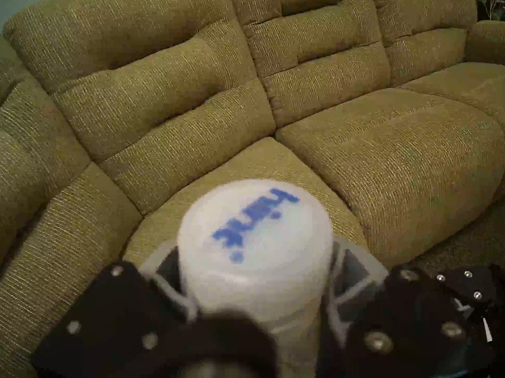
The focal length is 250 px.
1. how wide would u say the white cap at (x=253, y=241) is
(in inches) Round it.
Around 2in.
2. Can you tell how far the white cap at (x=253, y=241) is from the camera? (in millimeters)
Around 79mm.
